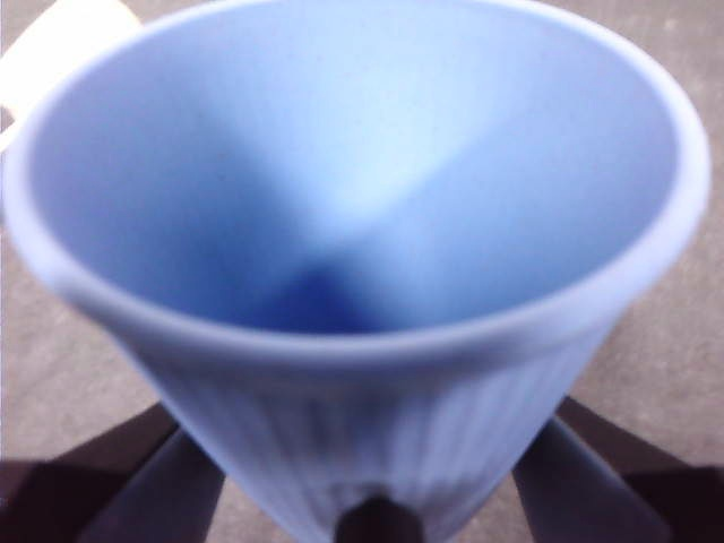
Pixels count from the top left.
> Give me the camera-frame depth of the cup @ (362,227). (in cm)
Approximately 11.6cm
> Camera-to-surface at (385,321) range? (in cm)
Approximately 13.0cm
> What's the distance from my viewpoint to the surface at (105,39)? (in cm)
Approximately 24.2cm
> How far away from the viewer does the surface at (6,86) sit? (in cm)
Approximately 22.9cm
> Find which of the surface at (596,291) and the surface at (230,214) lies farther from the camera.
The surface at (230,214)
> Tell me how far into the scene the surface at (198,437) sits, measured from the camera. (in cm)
Approximately 7.0cm
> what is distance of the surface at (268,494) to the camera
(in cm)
Approximately 7.6cm
